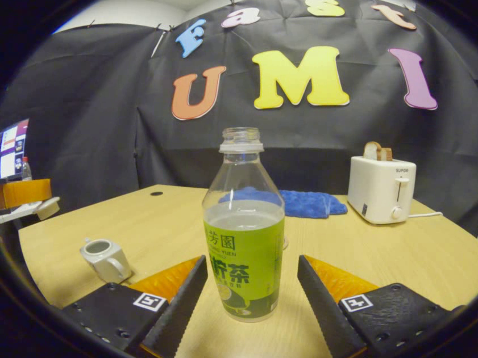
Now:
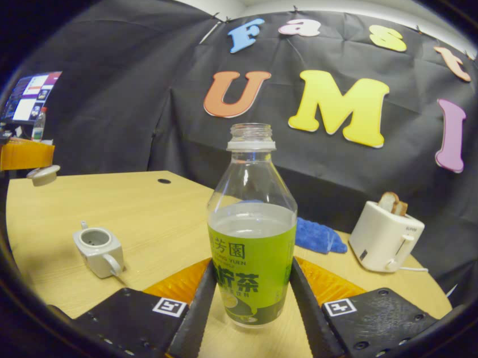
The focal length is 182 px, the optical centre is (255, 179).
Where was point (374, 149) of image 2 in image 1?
[342, 107]
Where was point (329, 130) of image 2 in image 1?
[294, 101]
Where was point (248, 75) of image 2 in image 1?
[205, 73]
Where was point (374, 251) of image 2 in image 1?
[373, 203]
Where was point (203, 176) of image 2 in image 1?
[191, 179]
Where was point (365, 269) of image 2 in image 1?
[372, 224]
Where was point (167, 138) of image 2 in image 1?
[149, 154]
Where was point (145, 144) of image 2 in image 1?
[130, 166]
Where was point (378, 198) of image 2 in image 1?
[361, 151]
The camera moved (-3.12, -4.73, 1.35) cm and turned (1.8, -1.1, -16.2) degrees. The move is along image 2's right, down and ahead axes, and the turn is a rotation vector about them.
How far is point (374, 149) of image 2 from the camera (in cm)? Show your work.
Match in image 1: (342, 107)
Lens distortion: too large to triangulate
Estimated depth: about 50.9 cm
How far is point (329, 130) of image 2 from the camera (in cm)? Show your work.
Match in image 1: (294, 101)
Lens distortion: too large to triangulate
Estimated depth: about 58.5 cm
